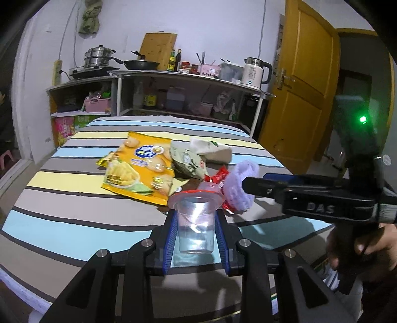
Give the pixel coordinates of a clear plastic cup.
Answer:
[195,223]

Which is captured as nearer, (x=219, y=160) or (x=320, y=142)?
(x=219, y=160)

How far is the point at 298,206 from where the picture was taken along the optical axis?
92 mm

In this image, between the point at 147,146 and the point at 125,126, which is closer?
the point at 147,146

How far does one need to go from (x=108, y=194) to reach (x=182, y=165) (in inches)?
4.70

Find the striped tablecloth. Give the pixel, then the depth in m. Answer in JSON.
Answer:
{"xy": [74, 219], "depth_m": 0.135}

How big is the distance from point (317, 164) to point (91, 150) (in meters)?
3.087

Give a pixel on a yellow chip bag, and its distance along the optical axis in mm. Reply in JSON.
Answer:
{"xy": [137, 166], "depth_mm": 201}

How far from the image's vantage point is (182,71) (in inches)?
40.43

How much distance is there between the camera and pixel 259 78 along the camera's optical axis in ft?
2.762

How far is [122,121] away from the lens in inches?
17.37

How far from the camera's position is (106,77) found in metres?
0.738

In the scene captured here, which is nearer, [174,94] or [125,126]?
[125,126]

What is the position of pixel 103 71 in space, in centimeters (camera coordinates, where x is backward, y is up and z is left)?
(-74.1, 71.9, 65.2)

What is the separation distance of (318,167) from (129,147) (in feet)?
9.258

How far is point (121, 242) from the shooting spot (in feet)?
0.440

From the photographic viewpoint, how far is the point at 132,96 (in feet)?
3.651

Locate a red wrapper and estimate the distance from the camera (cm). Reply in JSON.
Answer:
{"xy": [218, 178], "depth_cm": 22.8}

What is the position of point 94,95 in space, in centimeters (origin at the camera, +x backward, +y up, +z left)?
(-82.2, 56.9, 74.9)

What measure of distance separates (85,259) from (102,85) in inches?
46.41

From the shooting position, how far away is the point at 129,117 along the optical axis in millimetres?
480
